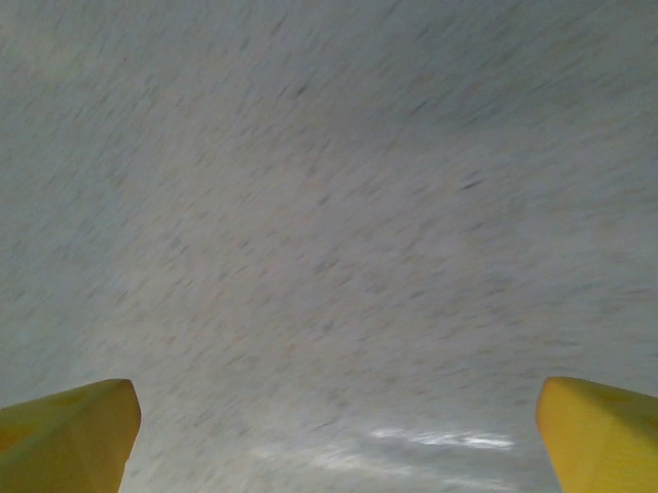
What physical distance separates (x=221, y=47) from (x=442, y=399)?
227mm

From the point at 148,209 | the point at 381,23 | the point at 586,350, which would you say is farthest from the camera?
the point at 148,209

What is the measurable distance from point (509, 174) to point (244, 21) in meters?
0.17

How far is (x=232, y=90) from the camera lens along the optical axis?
0.23m

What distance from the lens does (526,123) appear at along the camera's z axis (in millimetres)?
177

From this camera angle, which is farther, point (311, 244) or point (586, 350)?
point (311, 244)

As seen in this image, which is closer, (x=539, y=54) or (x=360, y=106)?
(x=539, y=54)

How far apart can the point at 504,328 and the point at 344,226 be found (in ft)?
0.30

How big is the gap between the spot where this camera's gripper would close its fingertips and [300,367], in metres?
0.13

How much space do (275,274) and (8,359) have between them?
0.25 meters

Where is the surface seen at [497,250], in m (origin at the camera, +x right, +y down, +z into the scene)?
(0.076, 0.000, 0.183)

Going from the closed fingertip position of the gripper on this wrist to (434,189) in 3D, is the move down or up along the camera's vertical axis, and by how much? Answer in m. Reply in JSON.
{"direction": "up", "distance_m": 0.064}

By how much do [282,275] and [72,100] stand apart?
201 millimetres

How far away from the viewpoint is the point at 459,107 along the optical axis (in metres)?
0.19

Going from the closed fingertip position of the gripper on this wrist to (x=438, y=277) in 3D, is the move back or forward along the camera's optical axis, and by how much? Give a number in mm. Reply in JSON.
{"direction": "forward", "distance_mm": 100}

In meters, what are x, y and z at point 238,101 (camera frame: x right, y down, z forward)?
(-0.053, -0.086, 0.229)

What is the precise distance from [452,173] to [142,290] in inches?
8.03

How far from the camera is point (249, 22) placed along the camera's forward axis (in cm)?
22.5

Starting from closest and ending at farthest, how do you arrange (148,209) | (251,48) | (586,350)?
(586,350)
(251,48)
(148,209)

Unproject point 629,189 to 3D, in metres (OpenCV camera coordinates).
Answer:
(0.123, -0.025, 0.164)

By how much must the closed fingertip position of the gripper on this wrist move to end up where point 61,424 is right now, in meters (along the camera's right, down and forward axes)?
(-0.049, -0.004, -0.023)

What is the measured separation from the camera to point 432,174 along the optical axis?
0.631ft

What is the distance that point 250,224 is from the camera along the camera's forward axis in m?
0.23

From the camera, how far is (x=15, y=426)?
0.232 feet

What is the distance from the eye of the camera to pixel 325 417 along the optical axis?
0.714ft

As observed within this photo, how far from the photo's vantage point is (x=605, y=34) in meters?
0.17

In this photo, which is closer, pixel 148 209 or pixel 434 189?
pixel 434 189
